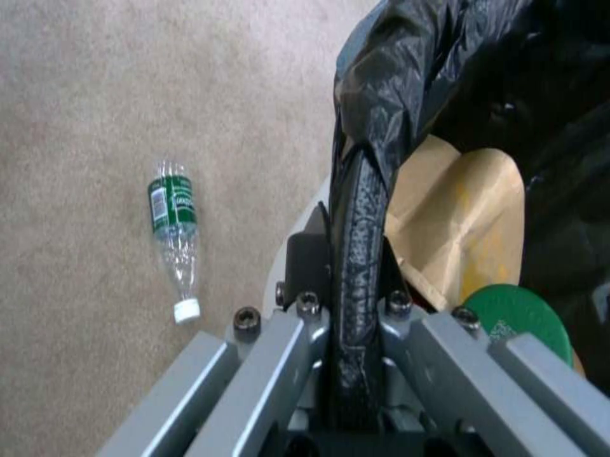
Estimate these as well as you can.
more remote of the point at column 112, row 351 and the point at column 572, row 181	The point at column 112, row 351.
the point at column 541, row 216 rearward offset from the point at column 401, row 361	0.107 meters.
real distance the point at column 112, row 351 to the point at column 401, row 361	0.406 meters.
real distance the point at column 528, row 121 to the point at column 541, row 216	0.049 meters.
